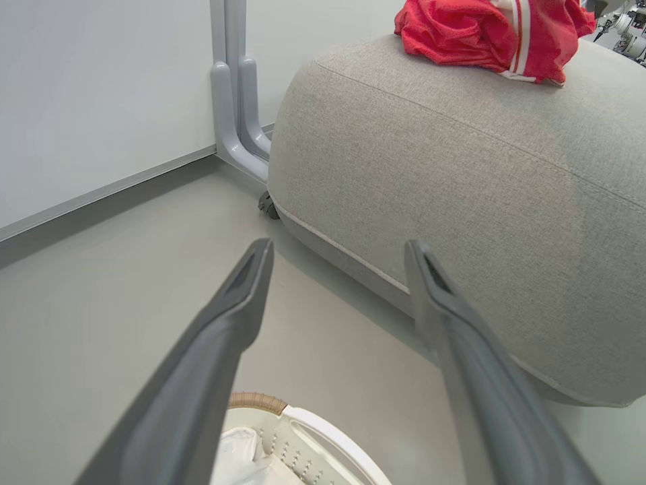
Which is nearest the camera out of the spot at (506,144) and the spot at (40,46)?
spot at (506,144)
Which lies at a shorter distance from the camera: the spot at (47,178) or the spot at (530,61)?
spot at (530,61)
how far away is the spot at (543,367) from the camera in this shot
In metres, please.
0.358
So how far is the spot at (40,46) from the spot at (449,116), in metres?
0.505
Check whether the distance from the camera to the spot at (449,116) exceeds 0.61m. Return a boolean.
False
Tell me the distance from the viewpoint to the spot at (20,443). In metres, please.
0.339
